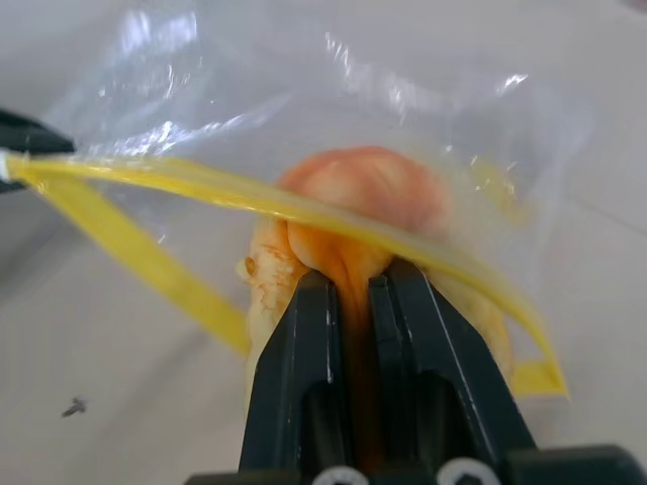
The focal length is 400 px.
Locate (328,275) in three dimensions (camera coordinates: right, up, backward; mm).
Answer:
(2, -7, -82)

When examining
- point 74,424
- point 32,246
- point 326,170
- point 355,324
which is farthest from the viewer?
point 32,246

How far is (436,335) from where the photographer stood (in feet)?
0.206

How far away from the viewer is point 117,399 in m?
0.132

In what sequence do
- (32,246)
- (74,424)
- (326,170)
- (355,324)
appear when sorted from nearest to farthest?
1. (355,324)
2. (326,170)
3. (74,424)
4. (32,246)

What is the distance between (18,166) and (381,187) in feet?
0.302

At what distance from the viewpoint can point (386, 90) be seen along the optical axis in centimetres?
19.6

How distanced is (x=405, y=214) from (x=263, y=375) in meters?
0.050

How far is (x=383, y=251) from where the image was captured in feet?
0.273

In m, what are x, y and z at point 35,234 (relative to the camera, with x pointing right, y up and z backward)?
(-0.121, 0.004, -0.167)

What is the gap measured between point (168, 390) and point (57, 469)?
3.9cm

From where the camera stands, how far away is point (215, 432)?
0.124 meters

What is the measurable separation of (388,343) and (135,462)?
0.103 m

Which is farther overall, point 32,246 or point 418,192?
point 32,246

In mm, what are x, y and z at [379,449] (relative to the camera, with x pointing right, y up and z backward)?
(10, -33, -64)

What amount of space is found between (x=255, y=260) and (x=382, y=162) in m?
0.040

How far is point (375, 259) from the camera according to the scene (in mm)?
82

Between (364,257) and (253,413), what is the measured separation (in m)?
0.037

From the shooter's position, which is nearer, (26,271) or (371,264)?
(371,264)

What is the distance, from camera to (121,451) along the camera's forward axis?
0.124m

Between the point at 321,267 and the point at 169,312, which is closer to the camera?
the point at 321,267

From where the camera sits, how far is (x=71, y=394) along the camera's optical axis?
0.134 m

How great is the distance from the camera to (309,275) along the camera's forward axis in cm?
8.4
